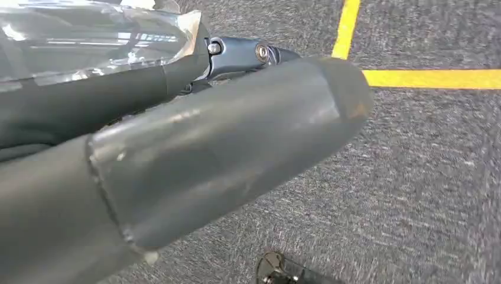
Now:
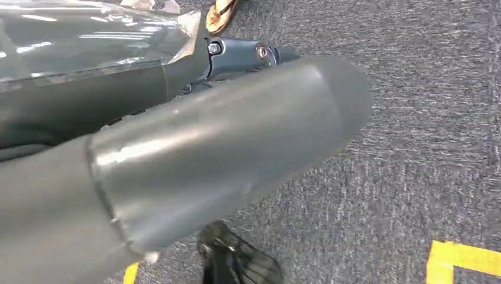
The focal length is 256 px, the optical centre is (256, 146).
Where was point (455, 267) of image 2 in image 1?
out of view
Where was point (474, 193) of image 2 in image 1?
out of view
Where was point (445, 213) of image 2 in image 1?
out of view
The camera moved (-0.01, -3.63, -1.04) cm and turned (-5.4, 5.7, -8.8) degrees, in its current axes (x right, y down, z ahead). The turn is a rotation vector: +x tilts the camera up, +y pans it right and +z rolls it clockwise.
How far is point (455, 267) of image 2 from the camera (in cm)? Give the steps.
In image 1: out of view, so can't triangulate
Depth by eye ≈ 54.7 cm
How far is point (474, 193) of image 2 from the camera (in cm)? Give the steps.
In image 1: out of view, so can't triangulate
Depth by eye ≈ 56.0 cm
